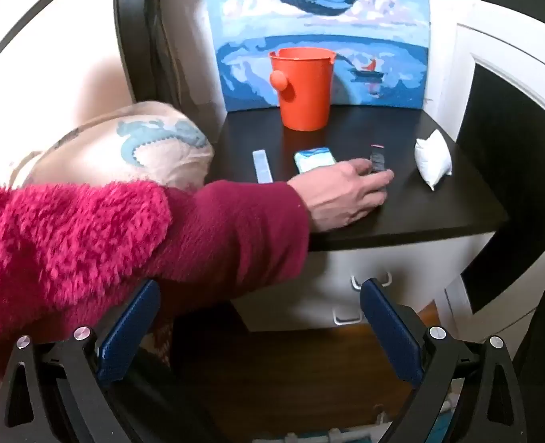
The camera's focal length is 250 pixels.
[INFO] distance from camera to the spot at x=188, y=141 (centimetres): 37
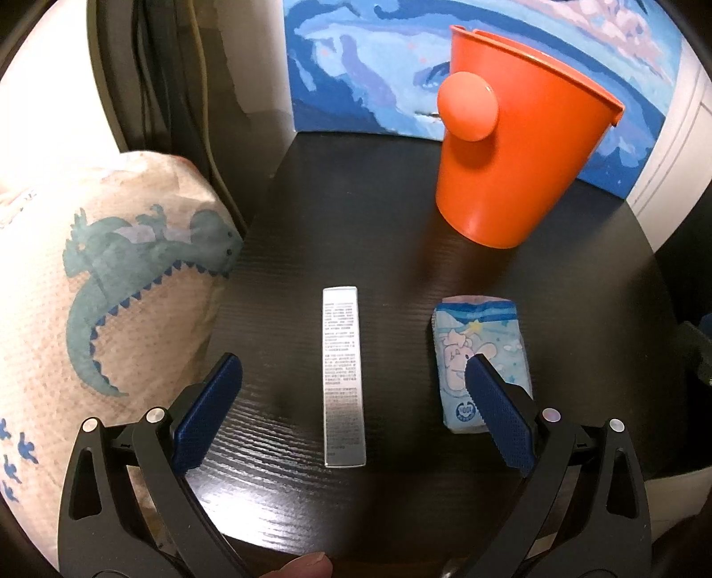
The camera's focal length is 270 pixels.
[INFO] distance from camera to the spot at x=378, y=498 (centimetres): 11
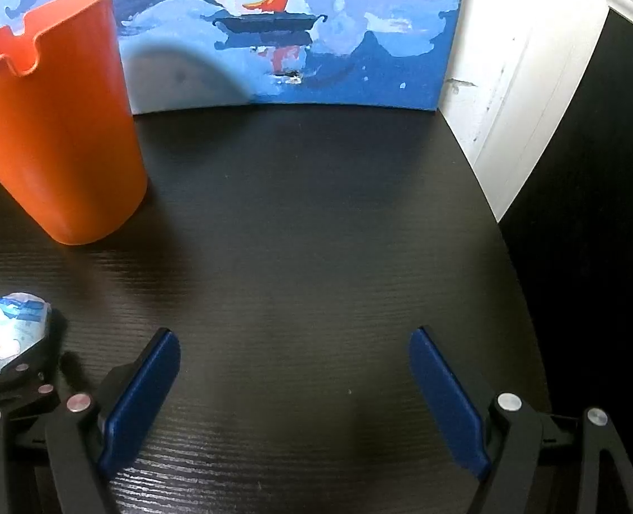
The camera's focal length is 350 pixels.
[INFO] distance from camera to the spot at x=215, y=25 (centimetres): 22
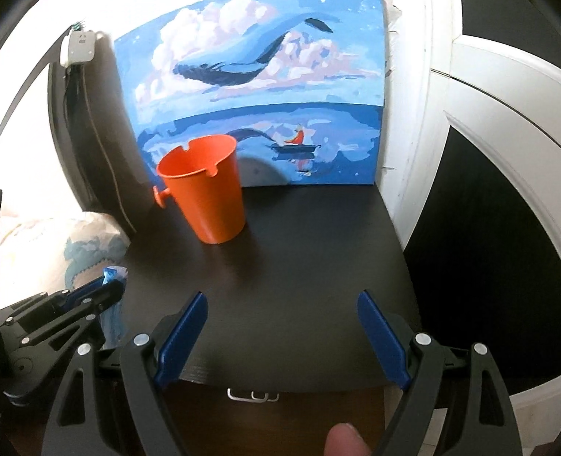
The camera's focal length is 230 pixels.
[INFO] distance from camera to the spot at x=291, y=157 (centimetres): 41
